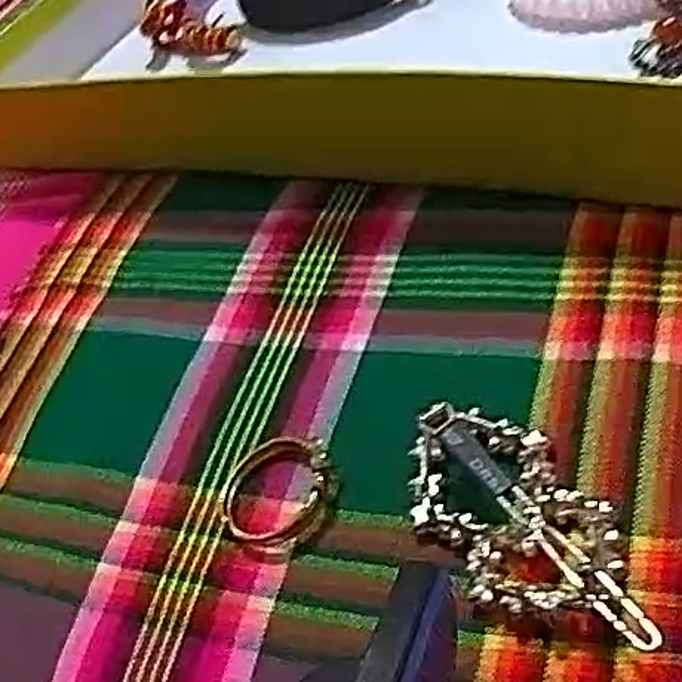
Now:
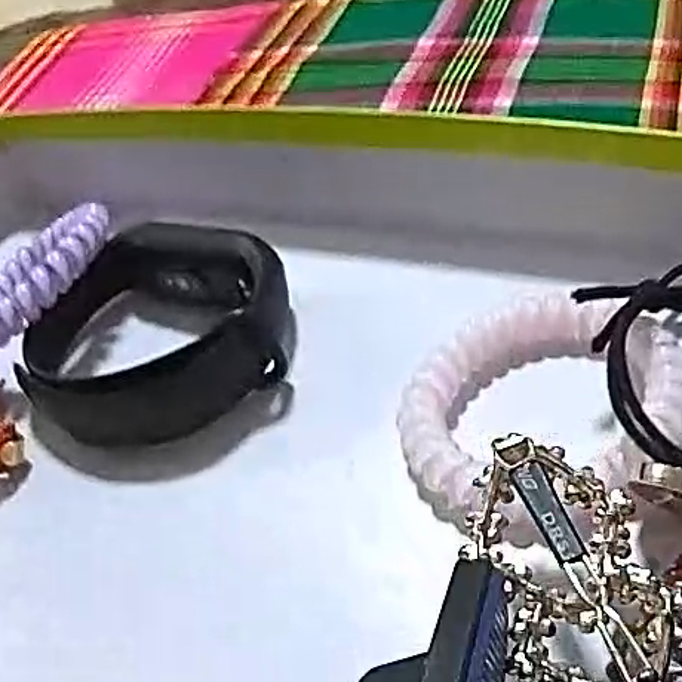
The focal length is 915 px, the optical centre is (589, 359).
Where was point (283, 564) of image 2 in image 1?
[430, 59]
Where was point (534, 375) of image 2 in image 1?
out of view
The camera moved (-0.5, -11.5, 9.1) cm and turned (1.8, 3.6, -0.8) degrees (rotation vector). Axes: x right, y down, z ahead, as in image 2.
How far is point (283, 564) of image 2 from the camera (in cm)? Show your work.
In image 1: (430, 59)
Lens distortion: too large to triangulate
Depth: about 15.5 cm
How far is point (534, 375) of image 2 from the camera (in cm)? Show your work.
In image 1: out of view, so can't triangulate
Depth: about 18.0 cm
